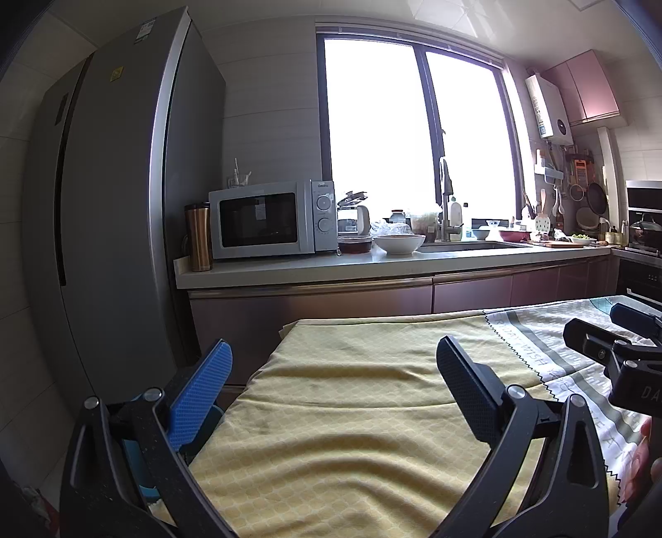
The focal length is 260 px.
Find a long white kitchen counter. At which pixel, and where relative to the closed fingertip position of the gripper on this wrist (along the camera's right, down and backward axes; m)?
(289, 266), offset (-0.122, -0.039, -0.567)

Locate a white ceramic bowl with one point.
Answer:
(399, 243)

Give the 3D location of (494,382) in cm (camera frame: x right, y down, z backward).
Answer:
(5.7, 4.0, -7.0)

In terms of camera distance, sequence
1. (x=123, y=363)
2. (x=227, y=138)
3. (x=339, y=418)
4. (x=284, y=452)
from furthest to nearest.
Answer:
(x=227, y=138), (x=123, y=363), (x=339, y=418), (x=284, y=452)

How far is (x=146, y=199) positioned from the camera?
0.512 meters

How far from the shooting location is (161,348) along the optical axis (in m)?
0.575

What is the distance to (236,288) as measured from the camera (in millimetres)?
663

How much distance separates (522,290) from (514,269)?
100mm

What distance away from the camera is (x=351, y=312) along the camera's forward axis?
700 mm

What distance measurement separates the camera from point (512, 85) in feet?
3.778

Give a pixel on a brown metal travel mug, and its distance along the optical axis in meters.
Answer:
(199, 237), 0.673 meters

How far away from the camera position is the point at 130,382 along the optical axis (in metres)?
0.578

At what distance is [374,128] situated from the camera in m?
1.278

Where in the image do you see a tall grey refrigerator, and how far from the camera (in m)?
(119, 207), 0.502 m

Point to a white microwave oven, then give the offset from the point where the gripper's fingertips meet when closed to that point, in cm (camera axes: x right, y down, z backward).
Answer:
(268, 223), offset (-21.8, -18.4, -69.6)

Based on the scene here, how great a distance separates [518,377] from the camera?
0.801ft

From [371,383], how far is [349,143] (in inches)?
50.75

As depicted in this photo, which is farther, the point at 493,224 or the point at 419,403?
the point at 493,224

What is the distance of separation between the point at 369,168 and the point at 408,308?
0.891 meters

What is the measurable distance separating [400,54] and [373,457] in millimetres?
1912

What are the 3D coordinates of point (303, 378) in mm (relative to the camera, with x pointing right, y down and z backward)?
(-39, 144, -310)
